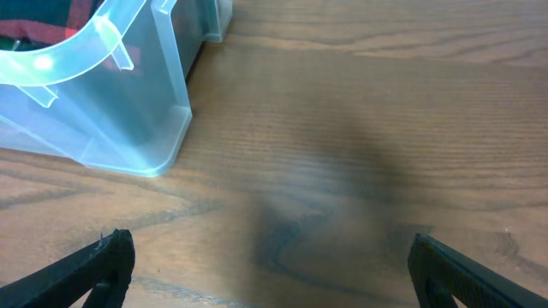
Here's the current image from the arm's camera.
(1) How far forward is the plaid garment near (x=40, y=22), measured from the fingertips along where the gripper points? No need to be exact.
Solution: About 0.14 meters.
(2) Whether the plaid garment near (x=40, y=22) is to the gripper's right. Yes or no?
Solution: no
